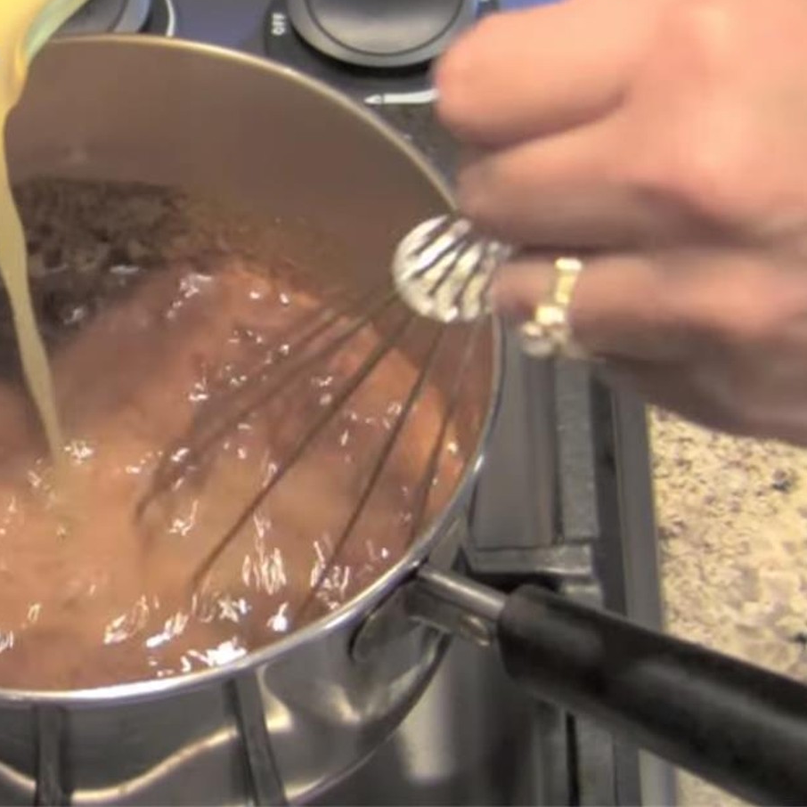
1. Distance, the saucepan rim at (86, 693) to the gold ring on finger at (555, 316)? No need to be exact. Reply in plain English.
It's about 12 centimetres.
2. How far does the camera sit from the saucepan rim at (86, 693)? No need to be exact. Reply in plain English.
The depth is 55 centimetres.
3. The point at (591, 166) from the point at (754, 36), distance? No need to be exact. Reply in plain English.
It comes to 4 centimetres.
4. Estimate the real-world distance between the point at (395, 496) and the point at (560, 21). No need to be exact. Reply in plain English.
Looks like 20 centimetres.
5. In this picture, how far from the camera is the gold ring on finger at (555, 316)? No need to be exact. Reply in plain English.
Somewhere near 55 centimetres.
